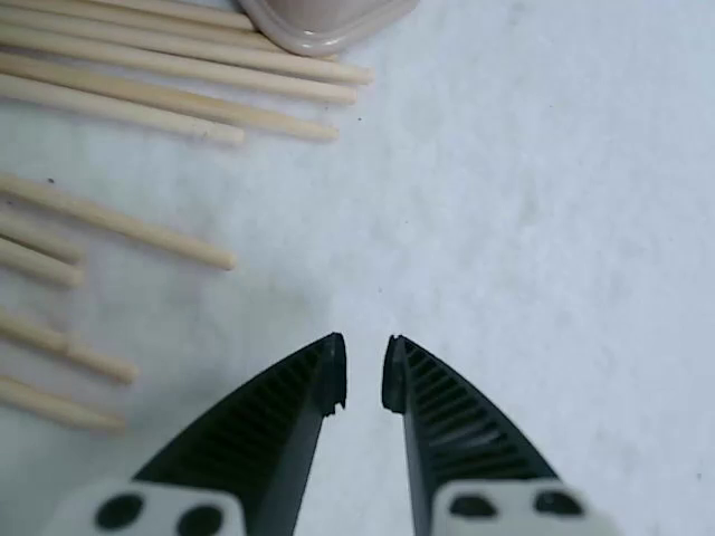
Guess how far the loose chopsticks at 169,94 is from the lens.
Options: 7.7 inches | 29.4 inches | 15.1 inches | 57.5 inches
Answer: 7.7 inches
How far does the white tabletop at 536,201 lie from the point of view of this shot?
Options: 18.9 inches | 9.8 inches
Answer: 9.8 inches
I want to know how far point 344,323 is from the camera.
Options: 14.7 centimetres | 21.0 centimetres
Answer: 21.0 centimetres
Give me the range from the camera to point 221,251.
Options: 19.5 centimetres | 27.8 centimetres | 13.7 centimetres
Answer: 19.5 centimetres
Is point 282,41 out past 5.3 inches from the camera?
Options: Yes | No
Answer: Yes
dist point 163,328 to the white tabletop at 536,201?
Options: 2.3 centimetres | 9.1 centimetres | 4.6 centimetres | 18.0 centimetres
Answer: 18.0 centimetres
